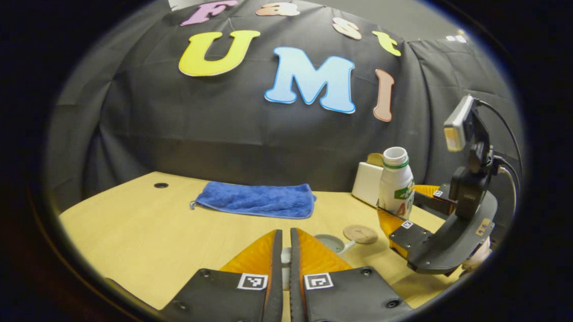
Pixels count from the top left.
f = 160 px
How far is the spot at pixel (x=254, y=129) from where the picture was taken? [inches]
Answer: 24.2in.
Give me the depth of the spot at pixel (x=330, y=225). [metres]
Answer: 0.393m.
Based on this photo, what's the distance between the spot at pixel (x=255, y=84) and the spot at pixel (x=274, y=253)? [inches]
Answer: 26.1in.
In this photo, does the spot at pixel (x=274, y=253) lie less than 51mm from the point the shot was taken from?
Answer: No.
